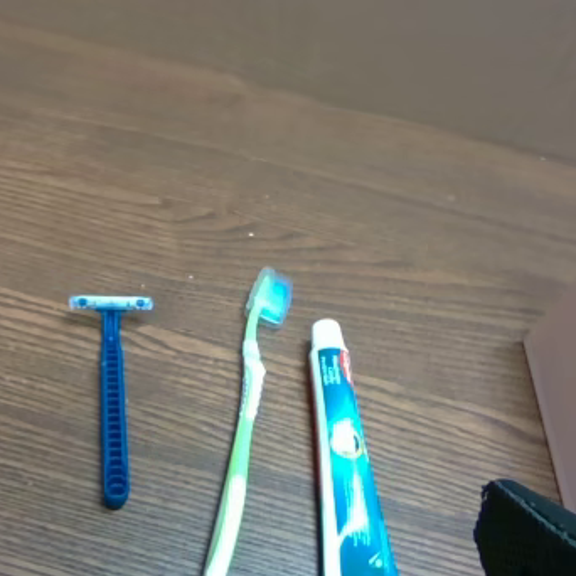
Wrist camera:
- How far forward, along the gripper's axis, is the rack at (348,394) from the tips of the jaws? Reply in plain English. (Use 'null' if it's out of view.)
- null
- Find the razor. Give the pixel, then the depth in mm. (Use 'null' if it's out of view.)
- (110,396), 262 millimetres
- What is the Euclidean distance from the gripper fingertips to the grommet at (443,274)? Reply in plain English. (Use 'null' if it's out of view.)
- null
